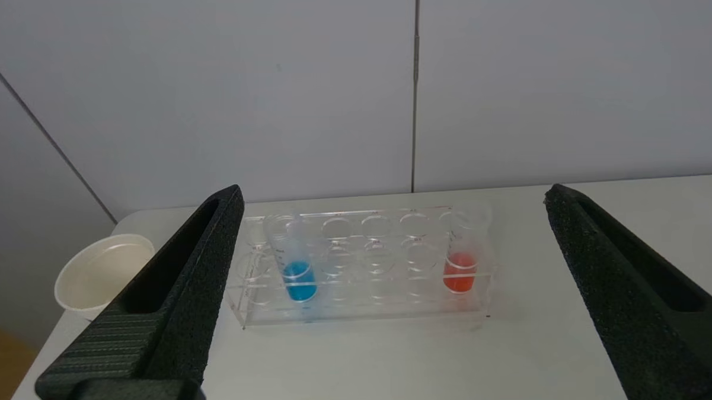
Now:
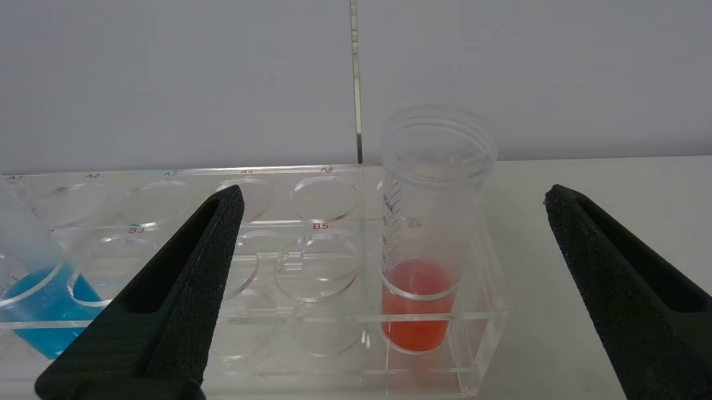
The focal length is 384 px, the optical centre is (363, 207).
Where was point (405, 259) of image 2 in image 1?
[456, 251]
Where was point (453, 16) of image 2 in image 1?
[469, 110]
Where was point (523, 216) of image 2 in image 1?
[512, 218]
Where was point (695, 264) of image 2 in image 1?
hidden
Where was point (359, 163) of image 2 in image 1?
[411, 192]
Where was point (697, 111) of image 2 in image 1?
[619, 149]
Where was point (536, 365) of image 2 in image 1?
[516, 298]
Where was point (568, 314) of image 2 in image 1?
[534, 273]
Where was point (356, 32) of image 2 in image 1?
[413, 121]
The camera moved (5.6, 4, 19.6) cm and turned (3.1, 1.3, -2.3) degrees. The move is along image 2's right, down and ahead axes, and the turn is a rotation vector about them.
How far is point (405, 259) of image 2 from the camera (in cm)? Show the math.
Match in image 1: (456, 251)
Lens distortion: small
With the camera's turn undone = (456, 251) rotated by (-3.1, -1.3, 2.3) degrees = (445, 275)
Parallax in x = 445 - 405 = 40 px
Pixels from centre = 445 - 363 = 82 px
Depth = (focal length × move right - pixels from centre × move ahead) / parallax = (384 × 5.6 - 82 × 19.6) / 40 = (2150.4 - 1607.2) / 40 = 543.2 / 40 = 13.6 cm
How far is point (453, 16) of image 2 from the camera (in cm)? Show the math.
Match in image 1: (469, 110)
Lens distortion: small
With the camera's turn undone = (469, 110) rotated by (-3.1, -1.3, 2.3) degrees = (462, 136)
Parallax in y = 136 - 16 = 120 px
Pixels from centre = 136 - 207 = -71 px
Depth = (focal length × move down - pixels from centre × move ahead) / parallax = (384 × 4 - (-71) × 19.6) / 120 = (1536 - (-1391.6)) / 120 = 2927.6 / 120 = 24.4 cm
